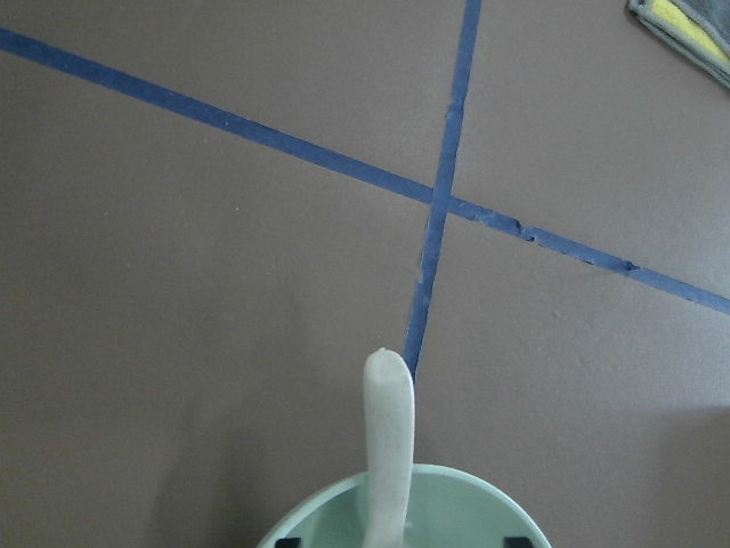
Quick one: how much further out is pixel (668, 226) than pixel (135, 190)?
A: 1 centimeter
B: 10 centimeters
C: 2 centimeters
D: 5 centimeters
B

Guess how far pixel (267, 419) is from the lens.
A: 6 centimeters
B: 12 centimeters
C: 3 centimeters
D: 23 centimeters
D

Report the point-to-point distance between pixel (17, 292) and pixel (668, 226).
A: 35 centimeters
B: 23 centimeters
A

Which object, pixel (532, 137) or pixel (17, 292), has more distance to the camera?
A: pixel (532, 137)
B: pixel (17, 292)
A

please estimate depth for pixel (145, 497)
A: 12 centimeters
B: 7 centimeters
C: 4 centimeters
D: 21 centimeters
D

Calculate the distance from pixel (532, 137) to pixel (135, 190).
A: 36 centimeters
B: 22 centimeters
B

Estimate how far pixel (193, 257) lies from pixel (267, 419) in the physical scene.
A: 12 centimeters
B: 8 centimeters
B

